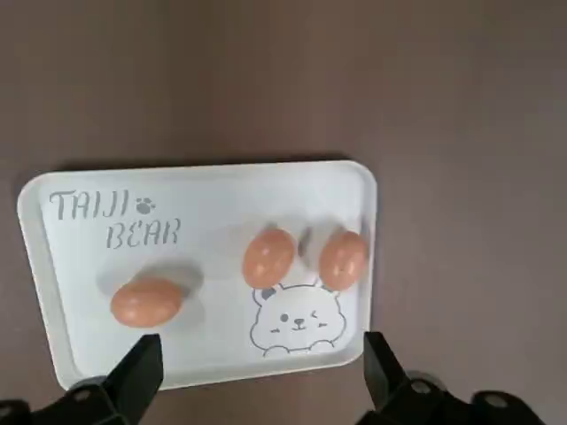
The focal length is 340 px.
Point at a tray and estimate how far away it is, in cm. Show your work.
Location: (188, 221)
Edges: (35, 283), (371, 269)
Apparent size = sqrt((371 - 35)**2 + (283 - 269)**2) = 336 px
Real size ~ 31.5 cm
Distance = focal length * real size / apparent size = 340 * 31.5 / 336 = 31.9 cm
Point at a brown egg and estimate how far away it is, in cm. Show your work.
Location: (146, 301)
Edges: (112, 302), (182, 302)
Apparent size = 182 - 112 = 70 px
Real size ~ 5.9 cm
Distance = focal length * real size / apparent size = 340 * 5.9 / 70 = 28.7 cm
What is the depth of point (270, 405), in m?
0.38
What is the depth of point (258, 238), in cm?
31.1
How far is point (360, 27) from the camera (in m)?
0.29
